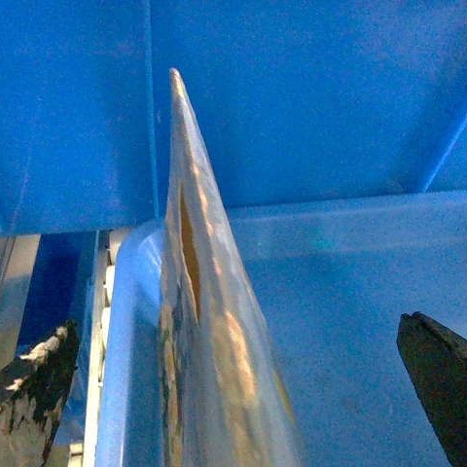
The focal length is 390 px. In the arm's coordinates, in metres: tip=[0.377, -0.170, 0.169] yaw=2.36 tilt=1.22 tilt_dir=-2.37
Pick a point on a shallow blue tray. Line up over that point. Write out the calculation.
Shallow blue tray: at (337, 268)
Going straight down, the gripper lands at: (219, 445)
Offset right in the image ≈ 0.087 m
Offset up in the image ≈ 0.114 m
Image right, in the arm's axes = (cos(yaw), sin(yaw)) = (cos(2.36), sin(2.36)) = (-0.710, 0.704)
Image up, in the arm's axes = (-sin(yaw), cos(yaw)) = (-0.704, -0.710)
Move = offset right × image right + offset up × image up = 0.087 × (-0.710, 0.704) + 0.114 × (-0.704, -0.710) = (-0.142, -0.020) m
Goal = tip + move = (0.377, -0.170) + (-0.142, -0.020) = (0.235, -0.190) m
Length of the move = √((-0.142)² + (-0.020)²) = 0.143 m
Lined up before the move (within 0.02 m)? 0.143 ≥ 0.02, so no
